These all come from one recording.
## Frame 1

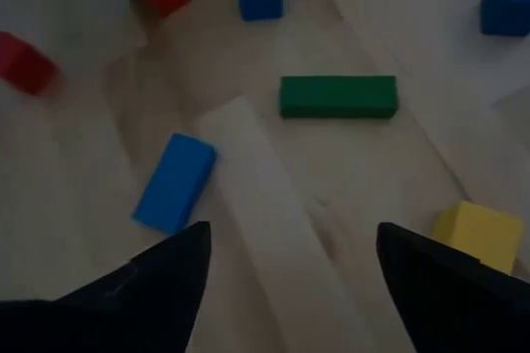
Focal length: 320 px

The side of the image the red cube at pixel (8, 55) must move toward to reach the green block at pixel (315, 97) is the right.
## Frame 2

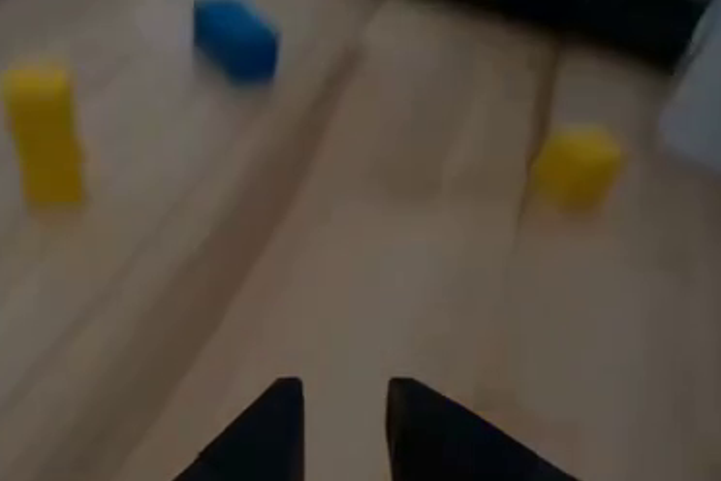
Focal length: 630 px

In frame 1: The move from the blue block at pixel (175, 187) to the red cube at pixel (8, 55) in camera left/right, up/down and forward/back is 0.127 metres left, 0.094 metres up and 0.024 metres forward.
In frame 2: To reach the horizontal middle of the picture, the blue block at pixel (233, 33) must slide right.
